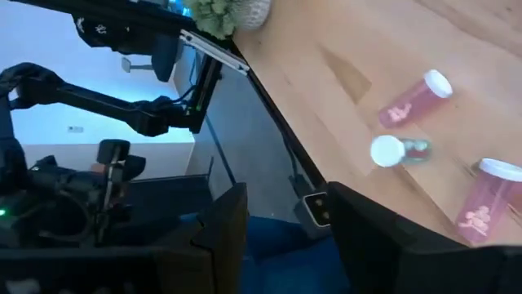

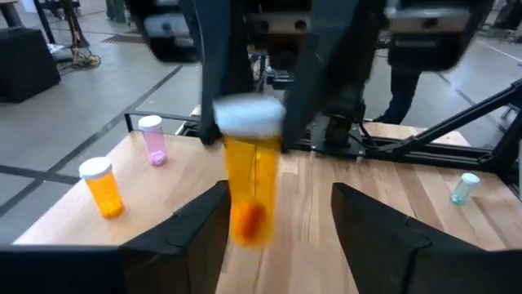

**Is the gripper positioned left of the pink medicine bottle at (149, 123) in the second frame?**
no

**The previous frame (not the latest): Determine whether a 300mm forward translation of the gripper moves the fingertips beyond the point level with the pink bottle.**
yes

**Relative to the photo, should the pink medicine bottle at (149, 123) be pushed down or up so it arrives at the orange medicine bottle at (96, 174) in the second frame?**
down

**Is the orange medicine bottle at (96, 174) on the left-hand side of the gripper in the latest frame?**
yes

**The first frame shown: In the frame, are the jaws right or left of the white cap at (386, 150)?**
left

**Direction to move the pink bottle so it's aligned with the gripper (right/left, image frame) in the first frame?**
left

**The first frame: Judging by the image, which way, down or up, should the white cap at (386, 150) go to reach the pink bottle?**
up

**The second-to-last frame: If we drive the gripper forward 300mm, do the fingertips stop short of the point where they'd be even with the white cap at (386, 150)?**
no

